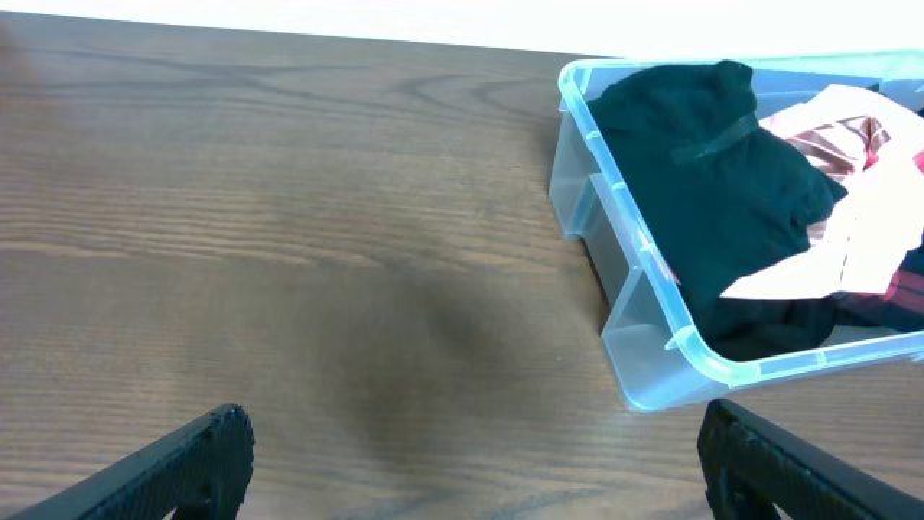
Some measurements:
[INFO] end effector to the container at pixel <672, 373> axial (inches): 6.5
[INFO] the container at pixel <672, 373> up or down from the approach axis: down
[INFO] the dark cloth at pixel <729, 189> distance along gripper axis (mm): 229
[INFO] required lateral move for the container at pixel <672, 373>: right
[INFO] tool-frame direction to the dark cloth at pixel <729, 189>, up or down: down
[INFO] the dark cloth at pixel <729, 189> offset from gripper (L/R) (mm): right by 176
